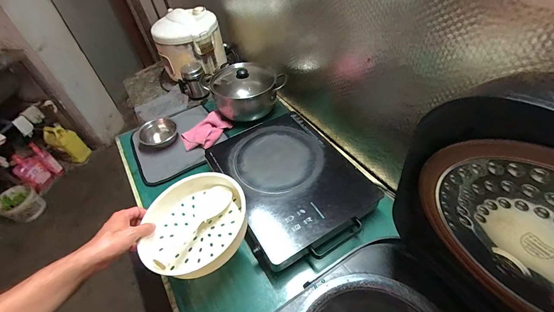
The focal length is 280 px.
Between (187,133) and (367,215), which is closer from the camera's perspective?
(367,215)

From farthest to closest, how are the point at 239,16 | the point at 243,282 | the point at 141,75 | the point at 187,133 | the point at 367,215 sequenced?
the point at 141,75, the point at 239,16, the point at 187,133, the point at 367,215, the point at 243,282

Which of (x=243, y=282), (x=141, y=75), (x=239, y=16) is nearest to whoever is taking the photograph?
(x=243, y=282)

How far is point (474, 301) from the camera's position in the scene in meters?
0.384

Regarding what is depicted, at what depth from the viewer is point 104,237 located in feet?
1.529

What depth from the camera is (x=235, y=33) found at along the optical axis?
46.40 inches

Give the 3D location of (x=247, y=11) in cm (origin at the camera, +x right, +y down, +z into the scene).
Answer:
(-11.3, -55.9, 106.8)

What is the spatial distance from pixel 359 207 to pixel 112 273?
4.776ft

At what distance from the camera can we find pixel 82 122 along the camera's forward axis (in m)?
2.091

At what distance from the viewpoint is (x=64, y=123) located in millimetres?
2053

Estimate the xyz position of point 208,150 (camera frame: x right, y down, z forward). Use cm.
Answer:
(-20.2, -1.6, 81.0)

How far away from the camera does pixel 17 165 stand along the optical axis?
1898 millimetres

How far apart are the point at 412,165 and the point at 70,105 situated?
2410 millimetres

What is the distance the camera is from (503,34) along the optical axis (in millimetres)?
385

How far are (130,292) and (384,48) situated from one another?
1624 millimetres

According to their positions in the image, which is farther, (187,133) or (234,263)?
(187,133)

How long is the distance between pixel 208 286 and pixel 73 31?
218.9 centimetres

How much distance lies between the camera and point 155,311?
1.398 metres

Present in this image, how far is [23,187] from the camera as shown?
1.859 m

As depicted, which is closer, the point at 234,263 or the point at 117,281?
the point at 234,263

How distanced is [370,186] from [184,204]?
43.2 centimetres

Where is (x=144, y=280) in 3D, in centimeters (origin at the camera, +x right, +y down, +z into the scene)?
(-70.3, 66.0, 146.1)

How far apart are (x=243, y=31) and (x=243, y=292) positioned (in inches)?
38.89
